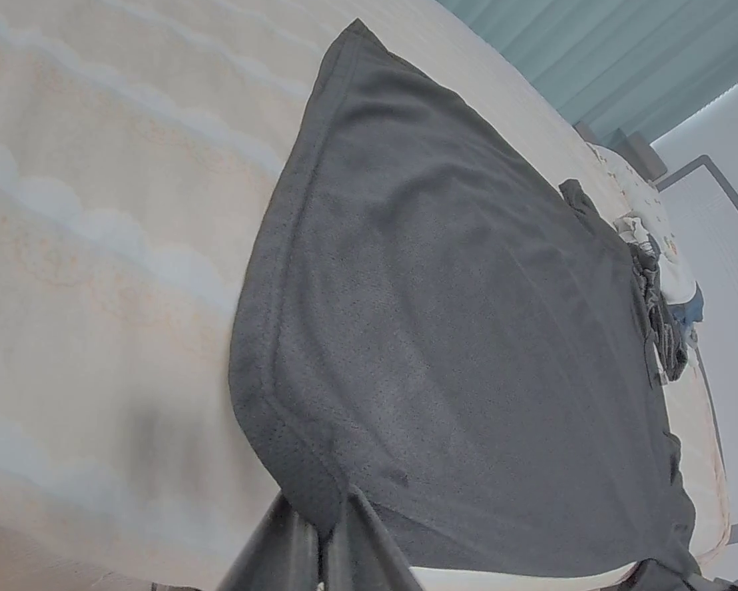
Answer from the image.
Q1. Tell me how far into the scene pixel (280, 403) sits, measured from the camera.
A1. 0.107 m

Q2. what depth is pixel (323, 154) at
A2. 0.179 m

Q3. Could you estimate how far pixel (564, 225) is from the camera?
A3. 0.398 m

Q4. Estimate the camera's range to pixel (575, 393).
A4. 0.243 m

